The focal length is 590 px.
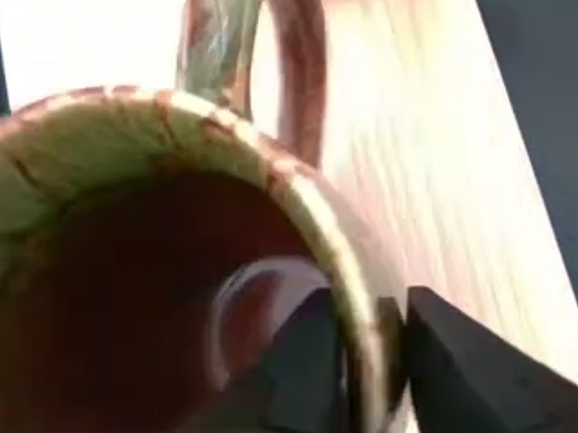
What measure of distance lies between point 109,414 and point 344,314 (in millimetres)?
82

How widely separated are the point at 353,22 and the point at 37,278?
14.4 cm

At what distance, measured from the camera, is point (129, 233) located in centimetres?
13.9

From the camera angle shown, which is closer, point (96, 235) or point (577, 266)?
point (96, 235)

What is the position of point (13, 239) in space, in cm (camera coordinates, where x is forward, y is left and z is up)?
(12.2, 5.6, -0.5)

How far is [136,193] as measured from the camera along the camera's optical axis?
131mm

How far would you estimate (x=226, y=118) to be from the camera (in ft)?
0.304

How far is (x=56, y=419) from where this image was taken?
132mm

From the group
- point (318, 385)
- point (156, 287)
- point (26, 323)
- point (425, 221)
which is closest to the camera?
point (318, 385)

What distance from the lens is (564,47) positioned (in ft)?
0.752

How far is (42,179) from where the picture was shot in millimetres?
115

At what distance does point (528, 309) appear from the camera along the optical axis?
0.183m

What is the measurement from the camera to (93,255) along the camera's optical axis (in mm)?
137

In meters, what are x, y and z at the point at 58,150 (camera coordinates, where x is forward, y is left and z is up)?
(0.110, 0.042, 0.012)

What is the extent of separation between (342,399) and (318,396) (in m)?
0.020

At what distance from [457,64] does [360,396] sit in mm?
151

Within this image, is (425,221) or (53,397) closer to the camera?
(53,397)

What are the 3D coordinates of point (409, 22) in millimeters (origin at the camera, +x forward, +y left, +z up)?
(209, -44, 70)

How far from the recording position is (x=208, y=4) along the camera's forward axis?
104 millimetres

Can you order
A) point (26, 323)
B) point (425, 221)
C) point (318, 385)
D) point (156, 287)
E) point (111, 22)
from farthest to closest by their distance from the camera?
point (111, 22) > point (425, 221) > point (156, 287) > point (26, 323) > point (318, 385)

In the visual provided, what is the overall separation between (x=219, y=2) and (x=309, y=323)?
0.058m

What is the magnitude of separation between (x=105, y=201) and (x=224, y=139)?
1.81 inches
